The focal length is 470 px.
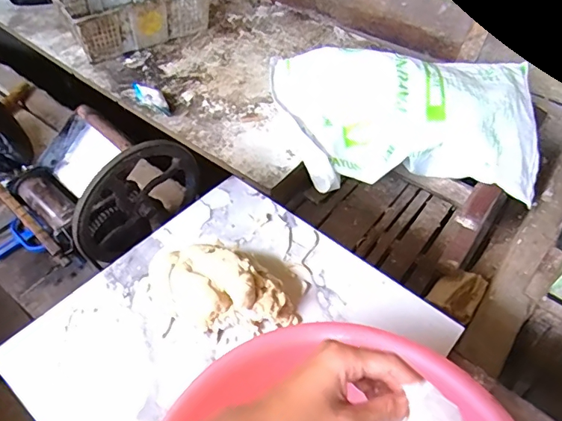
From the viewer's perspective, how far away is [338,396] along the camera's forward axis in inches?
13.84

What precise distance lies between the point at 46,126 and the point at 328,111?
846mm

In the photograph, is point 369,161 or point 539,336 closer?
point 539,336

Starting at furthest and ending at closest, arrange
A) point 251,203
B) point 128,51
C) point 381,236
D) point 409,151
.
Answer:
point 128,51 > point 381,236 > point 409,151 > point 251,203

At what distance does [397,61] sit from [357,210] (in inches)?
16.44

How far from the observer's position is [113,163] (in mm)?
745

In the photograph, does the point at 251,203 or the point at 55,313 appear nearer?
the point at 55,313

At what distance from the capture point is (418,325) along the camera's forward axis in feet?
2.323

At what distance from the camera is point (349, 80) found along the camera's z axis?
122.4 centimetres

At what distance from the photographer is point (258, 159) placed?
1248 millimetres

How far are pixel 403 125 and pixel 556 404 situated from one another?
709 millimetres

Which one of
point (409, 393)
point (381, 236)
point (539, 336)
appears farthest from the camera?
point (381, 236)

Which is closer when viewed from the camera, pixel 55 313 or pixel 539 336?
pixel 55 313

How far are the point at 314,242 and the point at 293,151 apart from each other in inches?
19.46

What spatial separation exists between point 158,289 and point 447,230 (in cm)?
85.6

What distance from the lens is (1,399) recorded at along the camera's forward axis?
138.4 centimetres

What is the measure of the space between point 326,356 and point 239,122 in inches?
41.64

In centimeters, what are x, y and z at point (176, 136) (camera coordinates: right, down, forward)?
(-28.9, -20.6, 130.2)

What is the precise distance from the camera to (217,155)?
1.233 meters

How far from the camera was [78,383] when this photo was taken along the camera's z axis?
2.150 ft

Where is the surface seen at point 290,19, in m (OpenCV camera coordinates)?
(0.034, -0.703, 1.723)

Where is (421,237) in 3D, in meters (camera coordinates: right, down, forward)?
(0.391, 0.076, 1.304)

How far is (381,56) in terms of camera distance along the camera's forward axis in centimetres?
121.2
